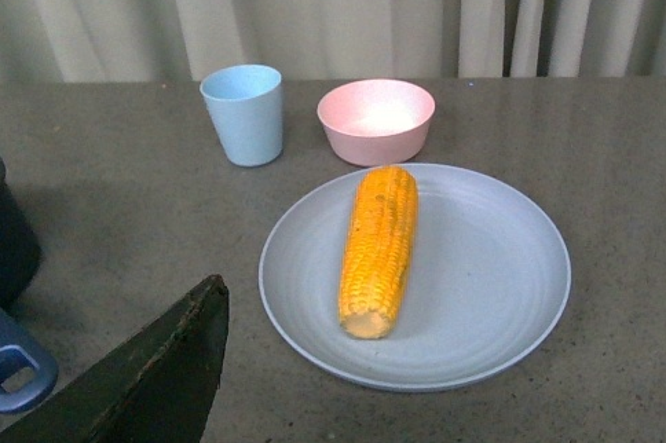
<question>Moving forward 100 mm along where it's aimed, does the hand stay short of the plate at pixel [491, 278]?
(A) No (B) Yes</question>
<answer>(B)</answer>
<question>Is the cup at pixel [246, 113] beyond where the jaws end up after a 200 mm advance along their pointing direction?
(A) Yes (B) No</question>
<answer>(A)</answer>
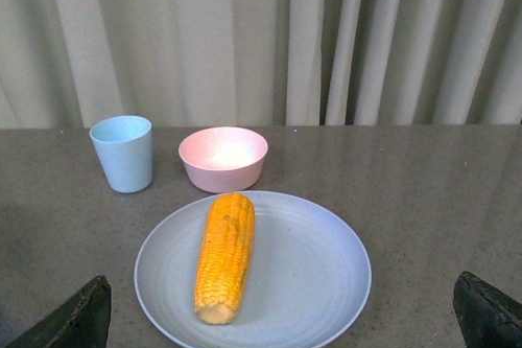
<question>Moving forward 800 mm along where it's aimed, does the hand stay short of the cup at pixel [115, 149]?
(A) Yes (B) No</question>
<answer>(B)</answer>
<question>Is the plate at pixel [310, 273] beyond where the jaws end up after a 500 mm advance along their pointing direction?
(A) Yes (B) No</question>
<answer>(B)</answer>
